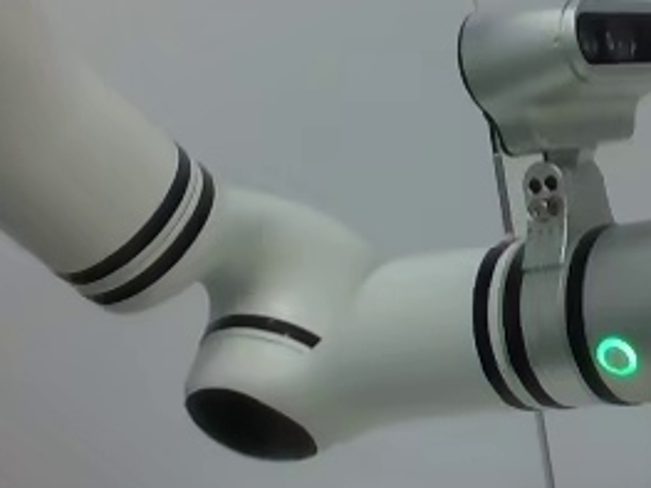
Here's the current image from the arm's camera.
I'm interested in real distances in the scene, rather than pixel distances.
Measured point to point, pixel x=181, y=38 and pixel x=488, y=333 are 35.3 centimeters apart.
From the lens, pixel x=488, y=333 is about 53.1 centimeters away.
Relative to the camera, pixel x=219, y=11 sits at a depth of 82.2 centimeters.
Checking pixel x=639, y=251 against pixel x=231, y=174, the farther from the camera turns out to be pixel x=231, y=174.
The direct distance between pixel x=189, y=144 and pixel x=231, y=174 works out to 2.7 centimeters.
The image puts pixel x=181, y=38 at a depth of 82.4 centimeters.
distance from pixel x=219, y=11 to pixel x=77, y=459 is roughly 25.5 centimeters
